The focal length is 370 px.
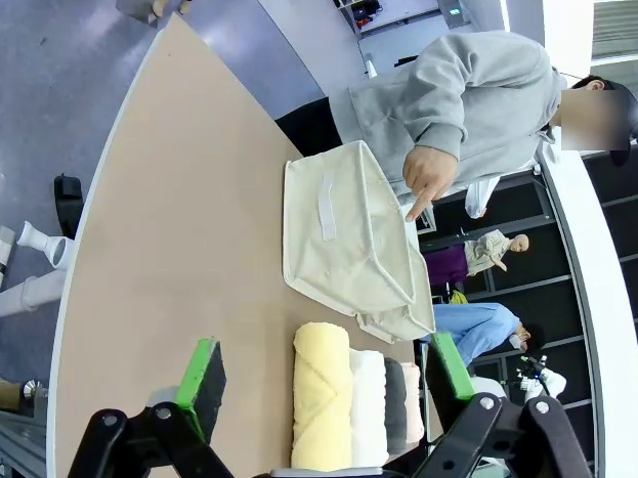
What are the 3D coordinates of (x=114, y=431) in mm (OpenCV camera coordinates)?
(-54, 51, 78)

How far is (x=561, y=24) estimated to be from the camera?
1880 millimetres

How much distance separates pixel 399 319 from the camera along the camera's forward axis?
2.487 feet

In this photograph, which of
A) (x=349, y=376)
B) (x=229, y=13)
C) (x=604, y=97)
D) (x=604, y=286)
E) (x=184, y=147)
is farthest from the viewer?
(x=604, y=286)

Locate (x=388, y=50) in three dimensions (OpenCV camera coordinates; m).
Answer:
(0.835, -2.267, 4.023)

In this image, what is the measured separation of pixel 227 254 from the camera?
16.58 inches

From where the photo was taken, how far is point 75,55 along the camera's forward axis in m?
1.037

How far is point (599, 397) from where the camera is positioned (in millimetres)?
3054

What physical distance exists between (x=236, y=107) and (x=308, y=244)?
0.736 ft

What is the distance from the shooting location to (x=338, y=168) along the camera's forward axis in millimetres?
561

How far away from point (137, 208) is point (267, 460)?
320 mm

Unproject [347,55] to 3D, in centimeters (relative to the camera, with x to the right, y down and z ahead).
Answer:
(32.3, -207.9, 385.7)

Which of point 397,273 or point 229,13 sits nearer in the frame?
point 397,273

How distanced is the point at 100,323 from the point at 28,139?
101.8cm

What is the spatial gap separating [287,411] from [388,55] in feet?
14.461

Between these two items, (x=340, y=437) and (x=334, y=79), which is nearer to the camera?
(x=340, y=437)

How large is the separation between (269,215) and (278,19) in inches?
116.00

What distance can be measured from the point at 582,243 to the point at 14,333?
5.362m

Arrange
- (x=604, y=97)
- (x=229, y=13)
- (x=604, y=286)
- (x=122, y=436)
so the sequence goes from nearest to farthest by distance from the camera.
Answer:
(x=122, y=436) < (x=604, y=97) < (x=229, y=13) < (x=604, y=286)

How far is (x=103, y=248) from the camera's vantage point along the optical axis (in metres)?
0.265

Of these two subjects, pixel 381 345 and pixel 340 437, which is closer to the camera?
pixel 340 437

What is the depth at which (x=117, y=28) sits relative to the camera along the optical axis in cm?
124.1

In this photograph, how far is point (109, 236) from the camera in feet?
0.890
